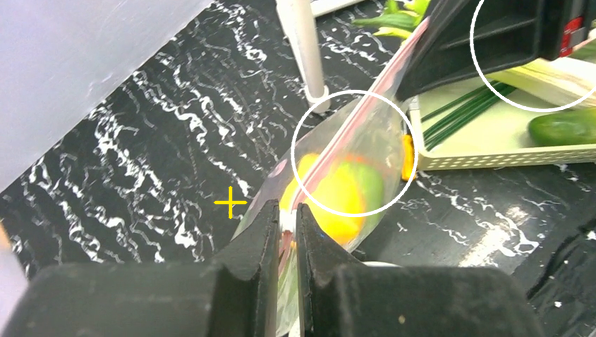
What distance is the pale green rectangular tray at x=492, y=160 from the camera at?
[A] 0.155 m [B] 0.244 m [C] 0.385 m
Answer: C
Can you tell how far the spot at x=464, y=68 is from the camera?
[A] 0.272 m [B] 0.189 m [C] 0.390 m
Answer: B
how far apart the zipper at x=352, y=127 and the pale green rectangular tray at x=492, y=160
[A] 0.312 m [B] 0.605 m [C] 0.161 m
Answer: A
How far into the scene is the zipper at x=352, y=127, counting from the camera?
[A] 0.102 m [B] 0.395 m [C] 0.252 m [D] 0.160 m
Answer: D
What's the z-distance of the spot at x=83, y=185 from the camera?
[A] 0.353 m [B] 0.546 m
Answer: B
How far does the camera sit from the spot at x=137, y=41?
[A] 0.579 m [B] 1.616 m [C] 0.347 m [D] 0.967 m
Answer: A
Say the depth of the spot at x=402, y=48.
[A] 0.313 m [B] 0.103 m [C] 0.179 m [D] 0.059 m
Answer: C
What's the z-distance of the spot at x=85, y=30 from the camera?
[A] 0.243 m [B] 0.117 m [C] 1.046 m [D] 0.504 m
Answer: D
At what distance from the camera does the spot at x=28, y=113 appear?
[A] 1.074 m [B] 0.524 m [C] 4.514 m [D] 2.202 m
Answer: B
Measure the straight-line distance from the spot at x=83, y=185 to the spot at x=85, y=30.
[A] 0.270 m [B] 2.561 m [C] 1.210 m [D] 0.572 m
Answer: A
